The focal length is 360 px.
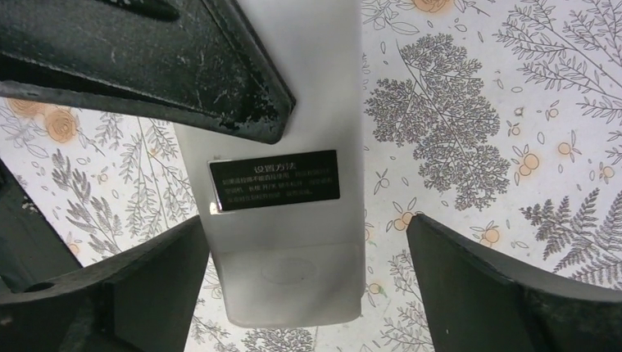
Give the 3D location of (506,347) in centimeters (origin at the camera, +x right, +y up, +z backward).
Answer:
(4.2, -3.7, -7.5)

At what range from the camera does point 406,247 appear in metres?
0.262

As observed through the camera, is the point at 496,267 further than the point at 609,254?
No

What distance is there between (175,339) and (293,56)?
0.094m

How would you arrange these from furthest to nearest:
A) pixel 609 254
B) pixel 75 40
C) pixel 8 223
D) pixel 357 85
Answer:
pixel 8 223, pixel 609 254, pixel 357 85, pixel 75 40

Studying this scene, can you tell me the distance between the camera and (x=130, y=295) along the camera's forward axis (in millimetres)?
85

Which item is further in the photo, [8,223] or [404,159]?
[8,223]

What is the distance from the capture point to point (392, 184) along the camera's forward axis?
0.262m

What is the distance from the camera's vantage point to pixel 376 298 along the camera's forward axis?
0.868 ft

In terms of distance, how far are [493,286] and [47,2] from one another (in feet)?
0.366

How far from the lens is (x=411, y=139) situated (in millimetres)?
260

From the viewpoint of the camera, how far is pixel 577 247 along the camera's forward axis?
0.818 feet

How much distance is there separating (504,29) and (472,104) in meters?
0.058

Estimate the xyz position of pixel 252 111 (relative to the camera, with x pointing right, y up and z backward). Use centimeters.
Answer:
(-1.4, 1.5, -8.5)

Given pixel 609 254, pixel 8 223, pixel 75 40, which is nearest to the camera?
pixel 75 40

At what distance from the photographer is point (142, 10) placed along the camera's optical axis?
0.237ft

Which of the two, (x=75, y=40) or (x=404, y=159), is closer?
(x=75, y=40)

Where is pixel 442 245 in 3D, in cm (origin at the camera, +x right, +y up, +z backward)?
(4.2, -2.2, -11.1)

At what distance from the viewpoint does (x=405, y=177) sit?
0.261 metres

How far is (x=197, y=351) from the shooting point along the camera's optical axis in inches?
11.03

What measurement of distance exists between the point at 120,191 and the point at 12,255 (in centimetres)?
11.3

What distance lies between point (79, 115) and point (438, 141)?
0.933 feet

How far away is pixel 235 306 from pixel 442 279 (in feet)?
0.235
